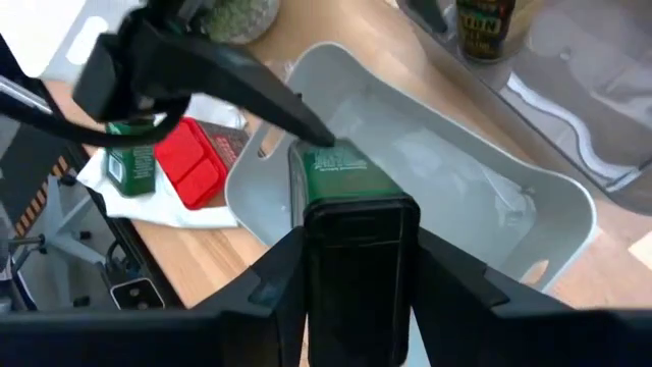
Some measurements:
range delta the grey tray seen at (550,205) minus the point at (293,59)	-10.8 cm
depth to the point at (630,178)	21.9 cm
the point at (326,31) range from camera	31.0 cm
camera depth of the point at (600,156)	22.6 cm
